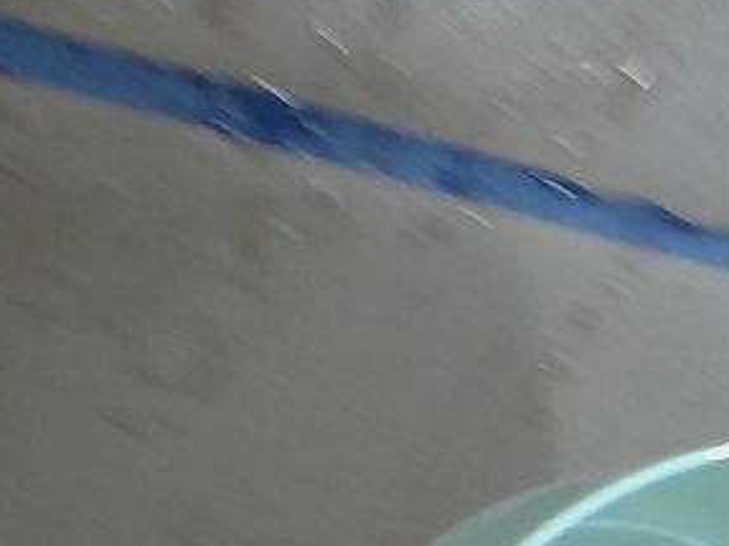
point (39, 39) z distance from camera (millimeters): 203
point (557, 120) depth from viewpoint (millimeters): 242
depth at point (44, 377) (millimeters): 205
distance from point (80, 422) to point (255, 57) (millimeters): 74
point (151, 326) depth (millimeters): 212
measured depth of point (80, 422) (millimeters): 207
